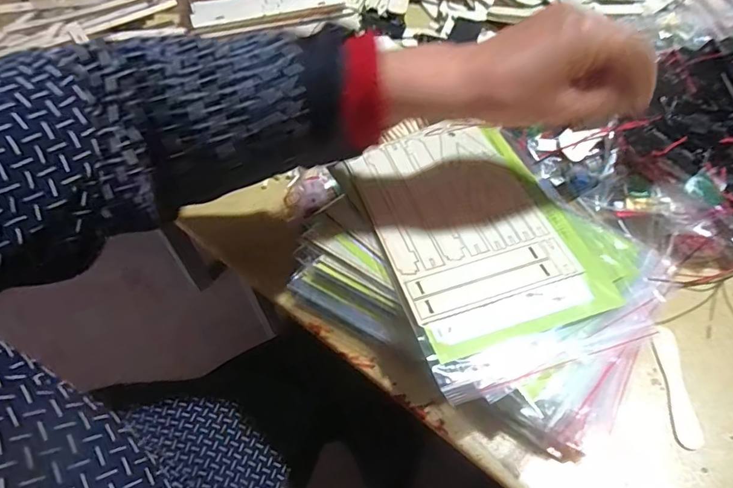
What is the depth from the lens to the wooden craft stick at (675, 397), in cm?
35.5
